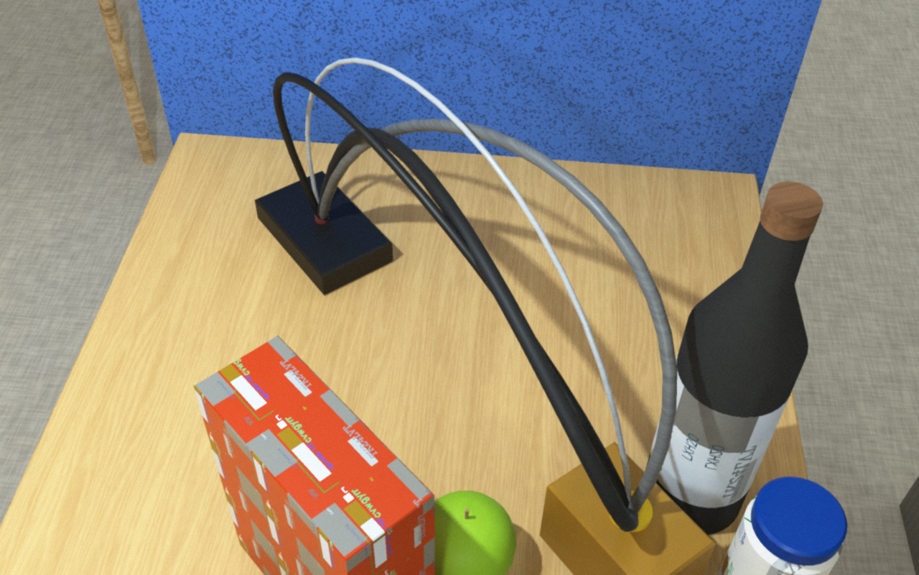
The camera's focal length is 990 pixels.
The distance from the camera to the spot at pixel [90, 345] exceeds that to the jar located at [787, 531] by 24 centimeters.
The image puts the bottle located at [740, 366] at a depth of 60 centimeters.
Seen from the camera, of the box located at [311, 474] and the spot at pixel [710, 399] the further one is the spot at pixel [710, 399].
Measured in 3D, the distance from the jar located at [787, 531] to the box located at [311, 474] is 30 centimeters.
